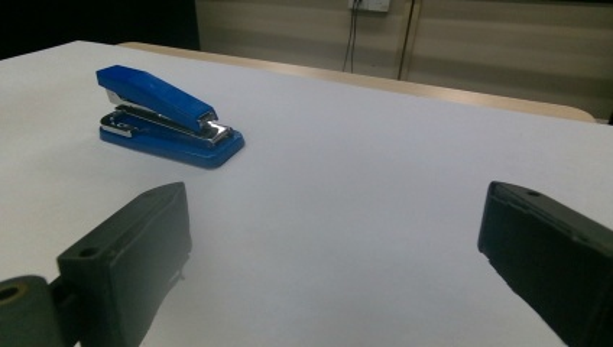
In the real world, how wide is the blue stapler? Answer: Approx. 59 mm
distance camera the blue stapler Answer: Approx. 264 mm
